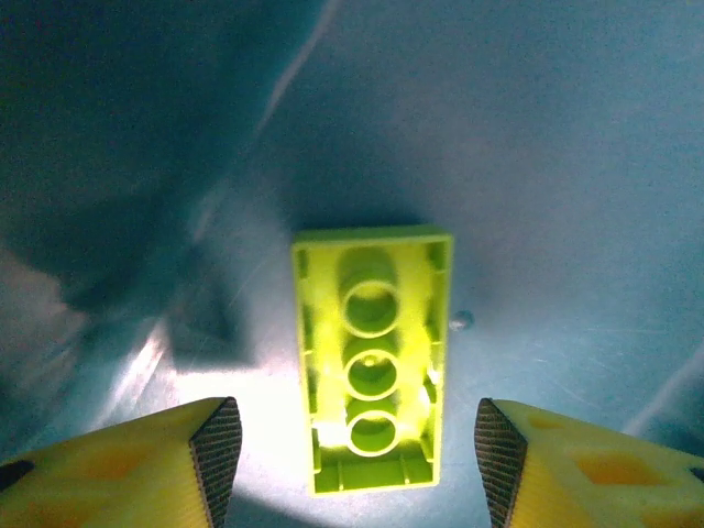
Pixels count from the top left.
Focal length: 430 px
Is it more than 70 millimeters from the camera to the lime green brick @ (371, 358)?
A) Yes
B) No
A
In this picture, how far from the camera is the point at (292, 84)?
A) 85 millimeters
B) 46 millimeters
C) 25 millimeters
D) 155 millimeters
A
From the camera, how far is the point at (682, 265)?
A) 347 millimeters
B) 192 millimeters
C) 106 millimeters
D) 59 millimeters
C
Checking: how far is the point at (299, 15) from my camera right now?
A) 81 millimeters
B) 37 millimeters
A
